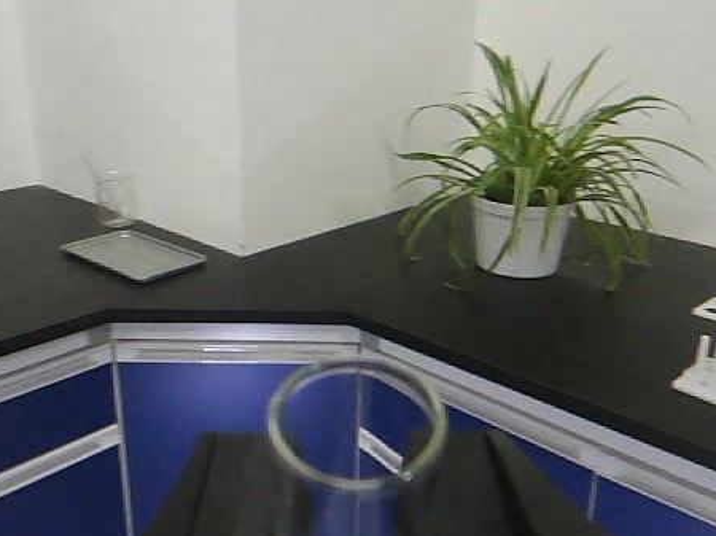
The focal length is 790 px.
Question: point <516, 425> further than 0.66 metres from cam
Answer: yep

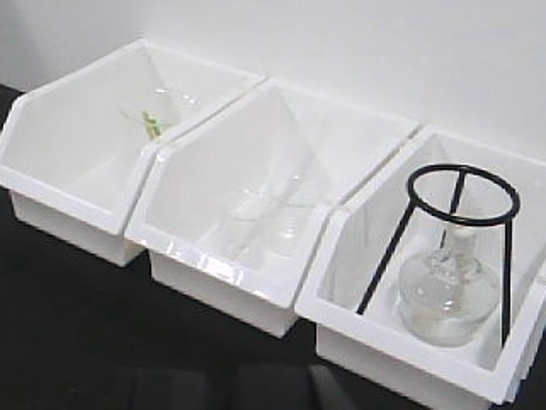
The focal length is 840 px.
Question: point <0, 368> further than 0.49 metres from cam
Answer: yep

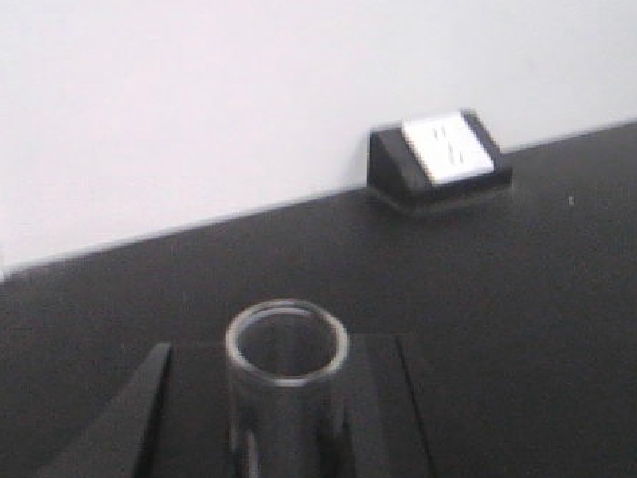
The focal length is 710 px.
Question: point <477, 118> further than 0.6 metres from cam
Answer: yep

